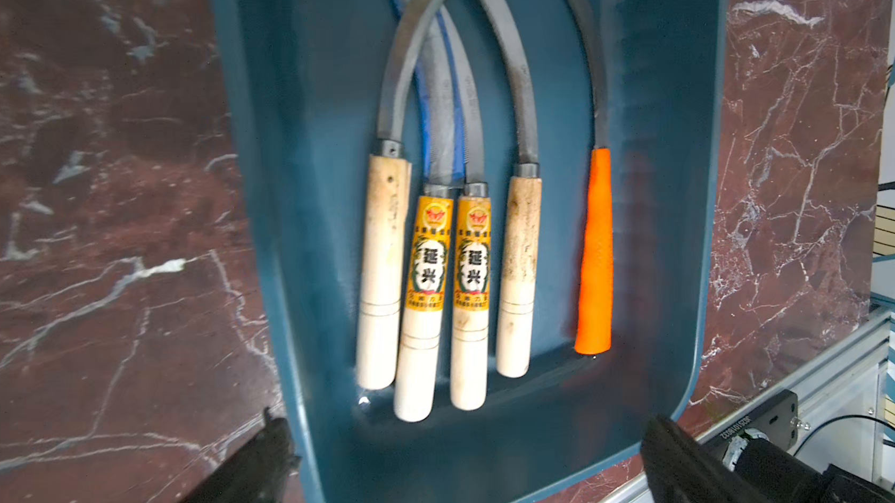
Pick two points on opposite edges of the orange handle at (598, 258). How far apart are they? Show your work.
Physical span ≈ 14.5 cm
Edges: (592, 354), (605, 148)
Span in pixels = √((605 - 592)² + (354 - 148)²) = 206 px
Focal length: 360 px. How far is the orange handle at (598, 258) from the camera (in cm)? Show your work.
Distance from the camera = focal length × physical span / span in pixels = 360 × 14.5 / 206 = 25.3 cm
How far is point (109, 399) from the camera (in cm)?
18.5
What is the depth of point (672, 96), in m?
0.234
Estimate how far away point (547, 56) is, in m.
0.244
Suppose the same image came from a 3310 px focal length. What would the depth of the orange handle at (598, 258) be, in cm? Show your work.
Distance from the camera = focal length × physical span / span in pixels = 3310 × 14.5 / 206 = 233.0 cm
